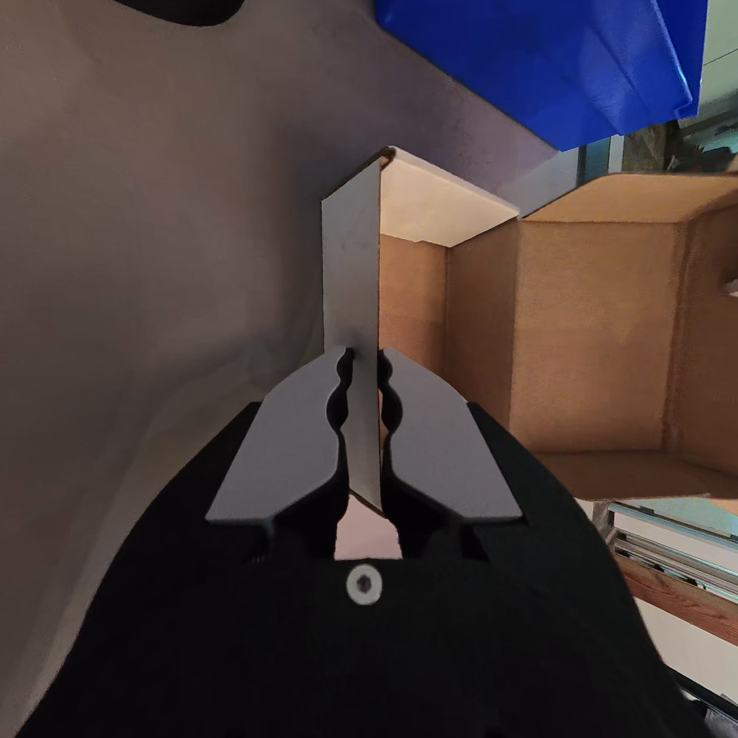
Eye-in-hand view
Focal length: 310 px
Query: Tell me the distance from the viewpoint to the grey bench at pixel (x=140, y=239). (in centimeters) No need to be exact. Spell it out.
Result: Twelve centimetres
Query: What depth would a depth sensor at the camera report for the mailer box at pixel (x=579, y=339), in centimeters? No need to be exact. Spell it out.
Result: Twenty centimetres
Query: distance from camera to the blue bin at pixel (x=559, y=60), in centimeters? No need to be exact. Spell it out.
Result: Twenty centimetres
